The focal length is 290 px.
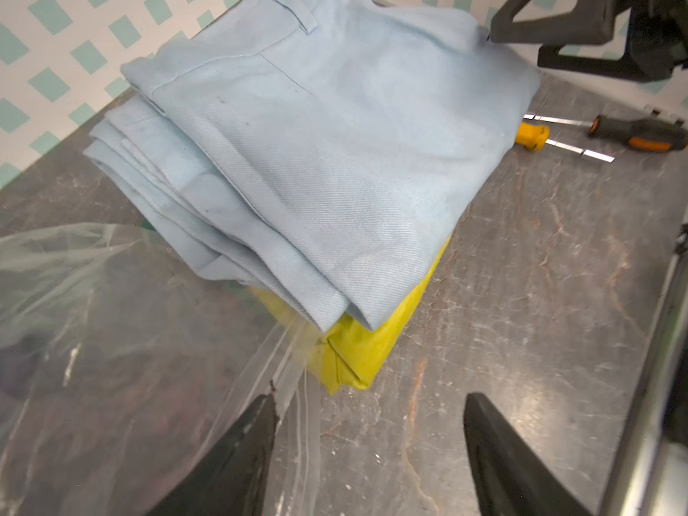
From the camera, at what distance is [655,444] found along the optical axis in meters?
0.22

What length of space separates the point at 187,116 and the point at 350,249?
0.14 metres

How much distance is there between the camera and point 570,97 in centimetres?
35.6

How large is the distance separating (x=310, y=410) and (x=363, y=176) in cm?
19.6

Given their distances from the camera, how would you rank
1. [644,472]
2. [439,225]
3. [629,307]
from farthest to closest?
[629,307]
[644,472]
[439,225]

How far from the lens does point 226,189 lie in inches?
8.29

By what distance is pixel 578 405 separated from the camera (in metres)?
0.24

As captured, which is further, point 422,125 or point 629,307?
point 629,307

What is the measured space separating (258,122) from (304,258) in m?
0.10

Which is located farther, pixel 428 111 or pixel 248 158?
pixel 428 111

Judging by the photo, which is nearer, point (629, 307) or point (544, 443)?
point (544, 443)

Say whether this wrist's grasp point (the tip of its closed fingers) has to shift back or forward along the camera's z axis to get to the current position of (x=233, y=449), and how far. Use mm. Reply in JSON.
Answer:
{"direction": "back", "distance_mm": 23}

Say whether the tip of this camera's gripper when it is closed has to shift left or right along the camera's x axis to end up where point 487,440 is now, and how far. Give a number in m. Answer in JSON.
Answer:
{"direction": "right", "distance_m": 0.031}

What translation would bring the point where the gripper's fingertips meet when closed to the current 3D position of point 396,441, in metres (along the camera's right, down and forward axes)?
(0.039, 0.098, 0.150)

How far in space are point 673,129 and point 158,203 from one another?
20.35 inches

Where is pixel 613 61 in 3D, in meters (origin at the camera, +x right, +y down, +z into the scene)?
(0.203, -0.139, 0.200)

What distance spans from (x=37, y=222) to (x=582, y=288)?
2.022 ft

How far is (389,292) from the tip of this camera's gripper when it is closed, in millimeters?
85

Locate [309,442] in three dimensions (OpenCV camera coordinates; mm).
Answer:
(-28, 148, 254)

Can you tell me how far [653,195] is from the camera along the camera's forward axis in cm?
29.7

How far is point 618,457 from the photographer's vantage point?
0.22 m

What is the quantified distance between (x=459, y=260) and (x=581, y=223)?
0.466 ft

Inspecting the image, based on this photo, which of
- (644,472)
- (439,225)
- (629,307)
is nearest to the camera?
(439,225)

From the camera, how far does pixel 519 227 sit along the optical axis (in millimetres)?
302

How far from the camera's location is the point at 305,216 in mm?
189

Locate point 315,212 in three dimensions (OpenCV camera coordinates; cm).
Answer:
(-1.8, -2.8, 18.9)

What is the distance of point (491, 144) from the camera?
0.22 meters
